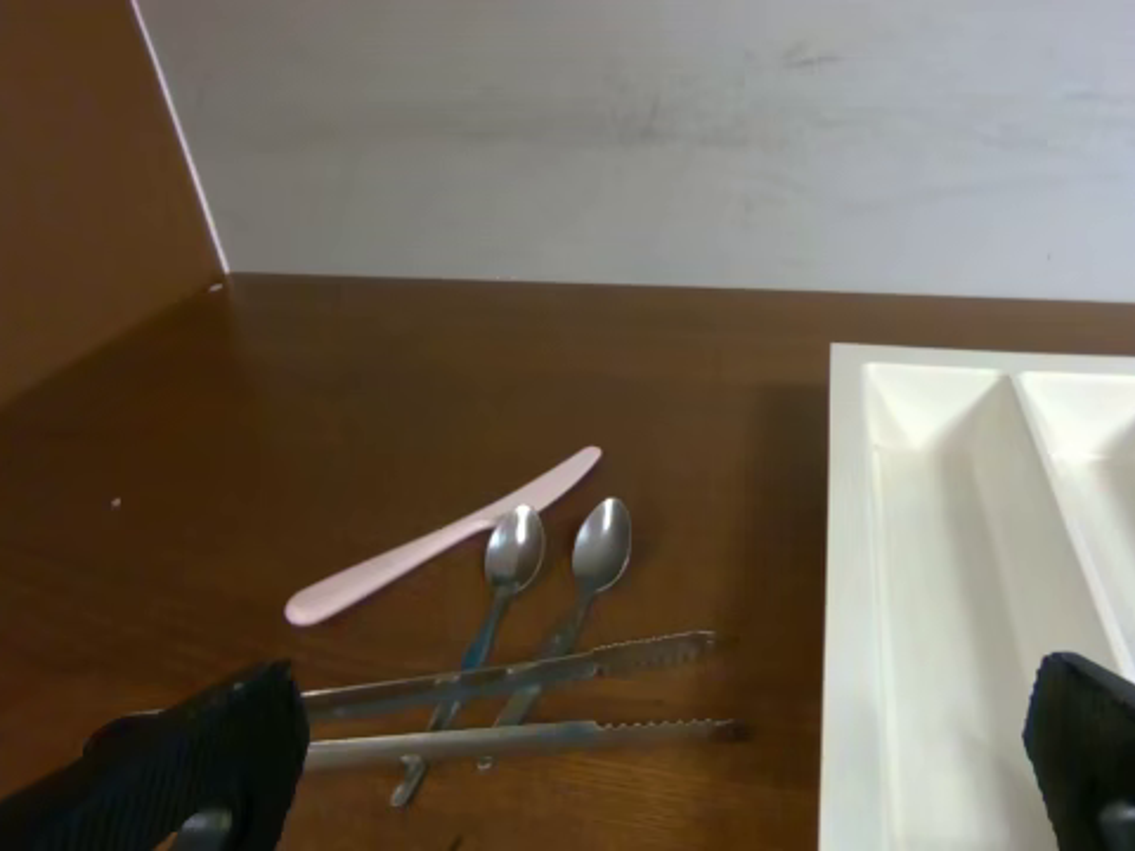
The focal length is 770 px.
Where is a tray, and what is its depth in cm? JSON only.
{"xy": [1060, 518], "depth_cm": 30.4}
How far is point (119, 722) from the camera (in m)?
0.30
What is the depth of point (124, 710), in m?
0.30
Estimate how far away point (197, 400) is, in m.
0.51
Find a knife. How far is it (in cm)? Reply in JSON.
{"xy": [325, 599], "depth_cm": 34.5}
